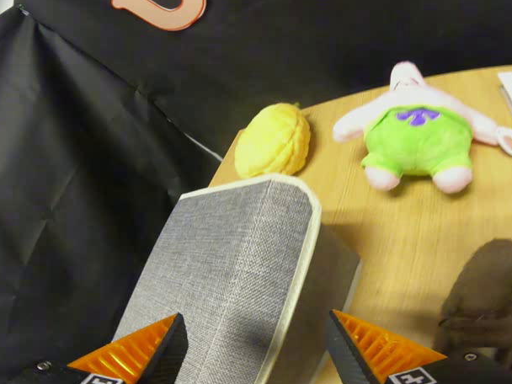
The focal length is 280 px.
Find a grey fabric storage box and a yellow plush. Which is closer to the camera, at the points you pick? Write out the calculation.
Grey fabric storage box: pixel (231, 285), depth ≈ 21.1 cm
Yellow plush: pixel (272, 139), depth ≈ 47.3 cm
Depths: 21.1 < 47.3
Answer: grey fabric storage box
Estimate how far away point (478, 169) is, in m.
0.278
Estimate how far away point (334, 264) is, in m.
0.280
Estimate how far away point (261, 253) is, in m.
0.216
